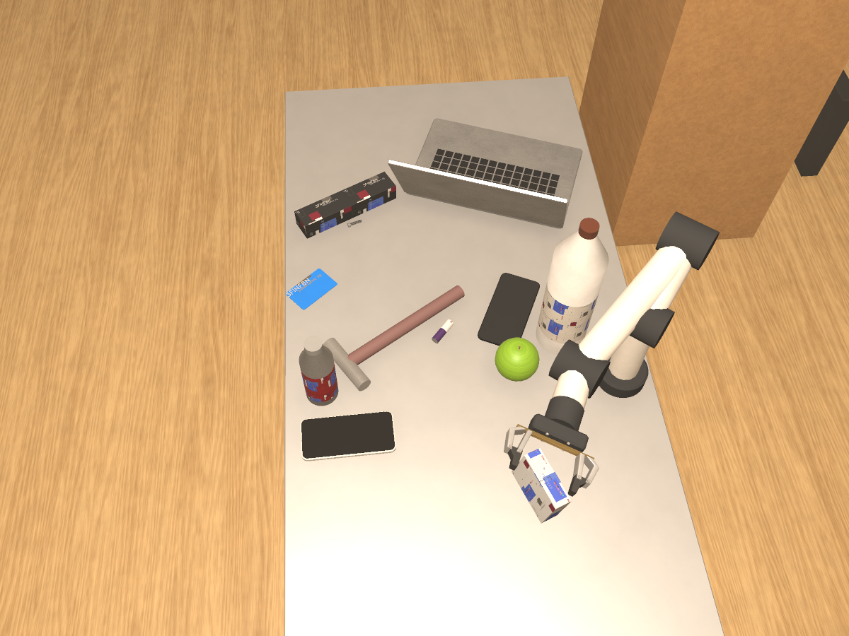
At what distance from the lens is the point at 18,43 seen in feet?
10.484

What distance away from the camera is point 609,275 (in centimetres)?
159.8

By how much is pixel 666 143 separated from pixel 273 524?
58.21 inches

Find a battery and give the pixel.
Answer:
[442, 331]

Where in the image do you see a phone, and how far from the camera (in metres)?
[347, 436], 1.395 metres

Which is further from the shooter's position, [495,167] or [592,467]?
[495,167]

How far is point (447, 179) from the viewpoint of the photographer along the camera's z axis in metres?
1.507

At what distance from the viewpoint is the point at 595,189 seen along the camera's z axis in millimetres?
1721

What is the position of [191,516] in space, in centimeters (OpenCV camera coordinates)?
(-60.6, 51.8, 216.2)

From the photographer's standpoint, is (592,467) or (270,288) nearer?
(592,467)

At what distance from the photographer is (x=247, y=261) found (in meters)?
2.626

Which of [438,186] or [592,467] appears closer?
[592,467]

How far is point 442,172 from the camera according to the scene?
148.6cm

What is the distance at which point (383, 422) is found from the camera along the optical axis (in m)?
1.410

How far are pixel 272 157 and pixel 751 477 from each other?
1.834 m

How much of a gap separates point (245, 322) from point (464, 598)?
1.437m

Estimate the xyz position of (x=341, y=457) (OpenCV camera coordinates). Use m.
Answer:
(-0.138, 0.232, 1.380)

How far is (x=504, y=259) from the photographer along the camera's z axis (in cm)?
161.6

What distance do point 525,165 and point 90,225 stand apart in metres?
1.615
